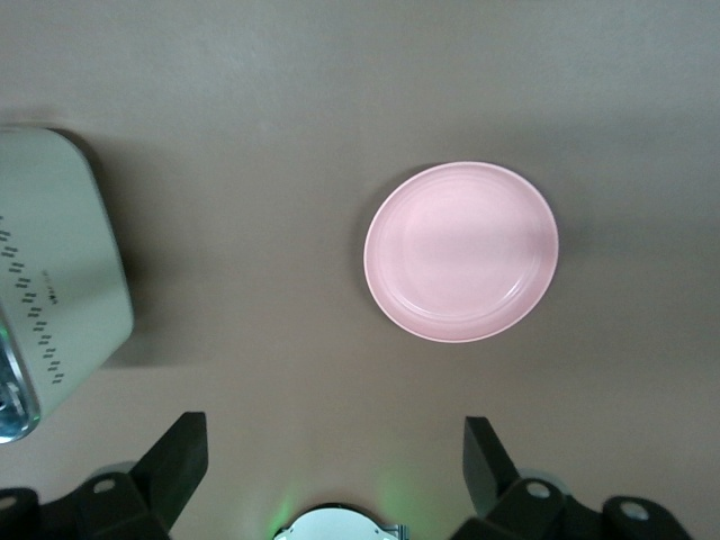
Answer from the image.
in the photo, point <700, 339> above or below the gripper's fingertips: above
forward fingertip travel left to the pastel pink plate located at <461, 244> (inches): 12
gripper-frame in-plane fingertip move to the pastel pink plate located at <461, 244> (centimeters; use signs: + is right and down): [11, -7]
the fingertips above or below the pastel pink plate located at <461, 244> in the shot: below
